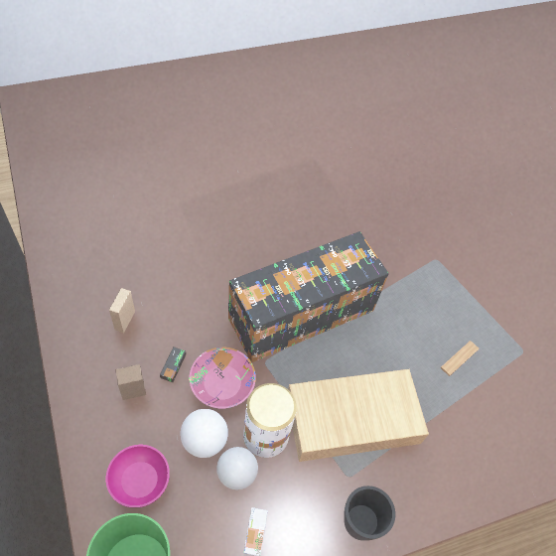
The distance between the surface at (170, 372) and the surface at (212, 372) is 2.5 inches.
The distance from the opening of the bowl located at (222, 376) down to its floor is 0.8 inches.
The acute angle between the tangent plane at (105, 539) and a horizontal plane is 86 deg.
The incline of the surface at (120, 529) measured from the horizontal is 86 deg.
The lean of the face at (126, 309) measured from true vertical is 1 deg.
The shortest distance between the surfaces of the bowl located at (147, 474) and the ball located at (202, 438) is 1.1 inches.
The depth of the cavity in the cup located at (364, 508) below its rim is 2.2 inches.
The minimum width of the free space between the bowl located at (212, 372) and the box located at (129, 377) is 2.6 inches.
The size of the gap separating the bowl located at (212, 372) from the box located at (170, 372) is 1.0 inches.
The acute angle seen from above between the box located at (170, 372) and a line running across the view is 71 deg.
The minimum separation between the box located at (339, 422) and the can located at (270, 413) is 0.3 inches.
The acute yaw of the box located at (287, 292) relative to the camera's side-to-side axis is 27 deg.
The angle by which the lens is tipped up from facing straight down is 33 deg.
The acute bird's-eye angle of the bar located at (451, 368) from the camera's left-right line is 42 deg.
